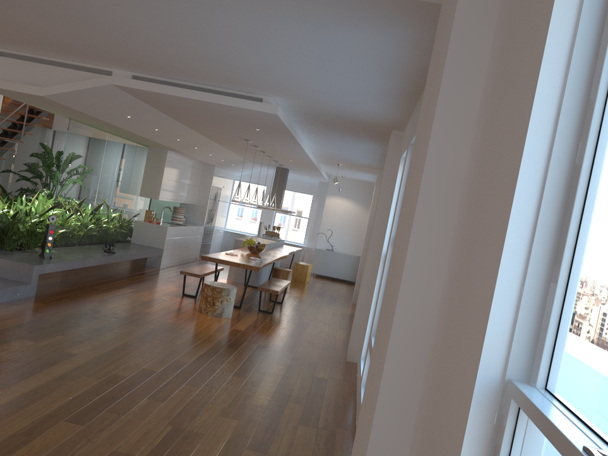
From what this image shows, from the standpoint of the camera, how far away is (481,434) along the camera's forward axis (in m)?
1.10

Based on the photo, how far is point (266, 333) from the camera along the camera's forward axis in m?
7.04

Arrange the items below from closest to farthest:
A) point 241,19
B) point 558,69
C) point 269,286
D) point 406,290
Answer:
point 558,69 → point 406,290 → point 241,19 → point 269,286

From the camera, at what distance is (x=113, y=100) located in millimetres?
6574

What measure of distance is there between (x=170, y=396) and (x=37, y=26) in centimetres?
330

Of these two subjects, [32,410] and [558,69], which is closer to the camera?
[558,69]

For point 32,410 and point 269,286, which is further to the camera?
point 269,286

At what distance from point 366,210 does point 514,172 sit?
13.9m

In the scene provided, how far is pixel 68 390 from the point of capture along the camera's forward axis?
4048mm

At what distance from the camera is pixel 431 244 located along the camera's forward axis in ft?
5.63

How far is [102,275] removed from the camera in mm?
8871

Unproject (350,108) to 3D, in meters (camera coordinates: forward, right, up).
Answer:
(5.64, 0.47, 1.20)

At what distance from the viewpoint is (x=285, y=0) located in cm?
287

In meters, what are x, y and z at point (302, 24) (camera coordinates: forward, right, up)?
(3.42, -0.01, 1.24)

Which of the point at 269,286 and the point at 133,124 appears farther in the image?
the point at 269,286

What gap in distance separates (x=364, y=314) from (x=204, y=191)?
307 inches

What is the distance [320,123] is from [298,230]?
29.6 ft

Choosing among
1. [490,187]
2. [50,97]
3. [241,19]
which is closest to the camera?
[490,187]

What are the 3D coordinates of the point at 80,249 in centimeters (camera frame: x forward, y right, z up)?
(869, -345, -33)

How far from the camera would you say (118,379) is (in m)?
4.47

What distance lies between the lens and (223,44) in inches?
166

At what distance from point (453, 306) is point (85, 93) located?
18.6 feet

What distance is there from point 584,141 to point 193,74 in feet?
16.1
